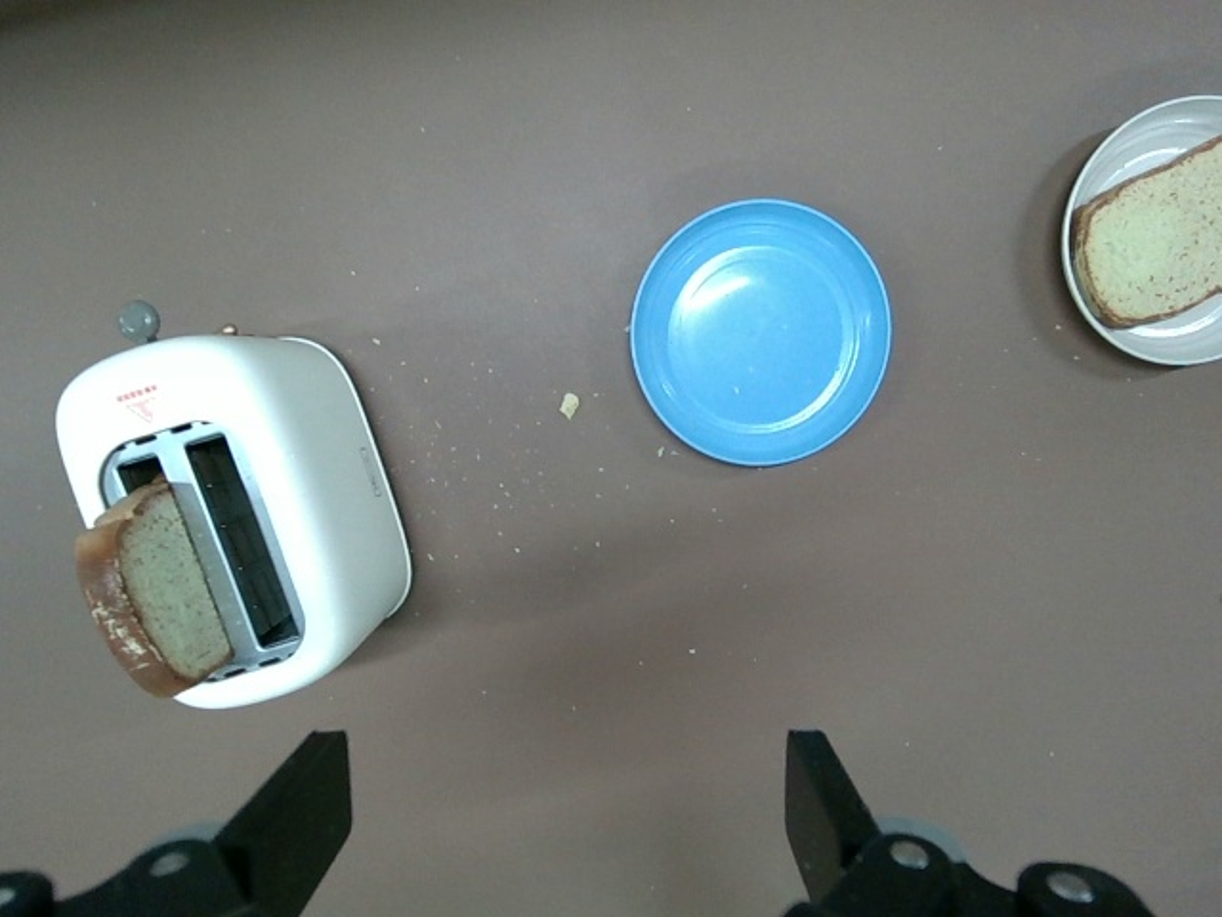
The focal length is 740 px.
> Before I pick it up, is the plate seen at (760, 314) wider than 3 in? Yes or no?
Yes
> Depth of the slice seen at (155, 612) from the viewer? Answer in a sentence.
The estimated depth of the slice seen at (155, 612) from the camera is 14.9 in.
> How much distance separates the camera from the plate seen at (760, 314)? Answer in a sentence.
The estimated depth of the plate seen at (760, 314) from the camera is 22.5 in.
